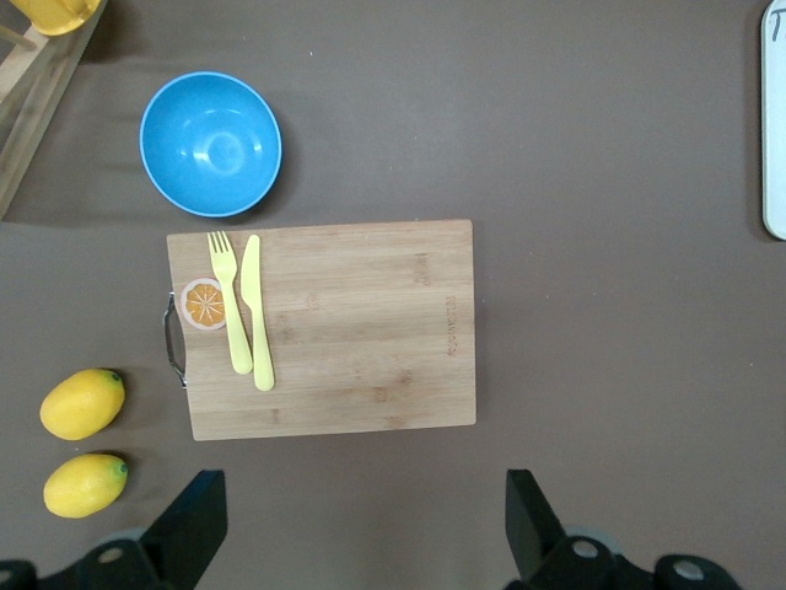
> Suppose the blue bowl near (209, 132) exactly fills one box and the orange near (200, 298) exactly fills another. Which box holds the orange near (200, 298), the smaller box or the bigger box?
the smaller box
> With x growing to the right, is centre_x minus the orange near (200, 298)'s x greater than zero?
yes
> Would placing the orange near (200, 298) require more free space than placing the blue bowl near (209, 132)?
no
